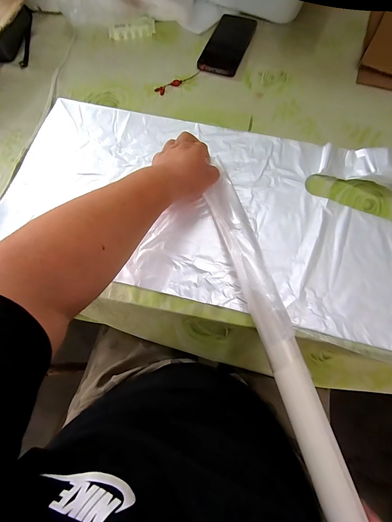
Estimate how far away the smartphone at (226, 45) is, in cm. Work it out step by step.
Opposite edges: (242, 16), (214, 74)
Physical span across the line of sight ≈ 12.9 cm
Span in pixels = √((242 − 214)² + (74 − 16)²) = 64 px
Focal length ≈ 270 px
Distance = focal length × physical span ÷ span in pixels = 270 × 12.9 ÷ 64 = 54.4 cm
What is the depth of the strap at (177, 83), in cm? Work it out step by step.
Opposite edges: (156, 92), (200, 72)
Physical span across the line of sight ≈ 9.4 cm
Span in pixels = √((200 − 156)² + (92 − 72)²) = 48 px
Distance = focal length × physical span ÷ span in pixels = 270 × 9.4 ÷ 48 = 52.9 cm
